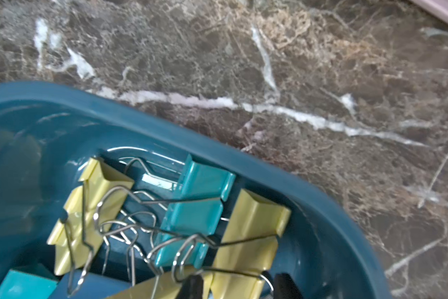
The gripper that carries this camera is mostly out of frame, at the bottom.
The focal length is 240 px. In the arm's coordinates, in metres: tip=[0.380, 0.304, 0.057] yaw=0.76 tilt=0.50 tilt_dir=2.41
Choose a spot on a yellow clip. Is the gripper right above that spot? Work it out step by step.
Yellow clip: pixel (259, 217)
Where the gripper would land: (237, 265)
Offset right in the image ≈ 0.011 m
Offset up in the image ≈ 0.021 m
Image right, in the arm's axes = (cos(yaw), sin(yaw)) = (cos(0.76), sin(0.76)) = (0.725, 0.689)
Image up, in the arm's axes = (-sin(yaw), cos(yaw)) = (-0.689, 0.725)
Move = offset right · image right + offset up · image up = 0.011 · (0.725, 0.689) + 0.021 · (-0.689, 0.725) = (-0.006, 0.023) m
Target = tip + move = (0.380, 0.304) + (-0.006, 0.023) = (0.374, 0.327) m
Length of the move = √((-0.006)² + 0.023²) = 0.024 m
Lined up (within 0.02 m)? 0.024 ≥ 0.02, so no
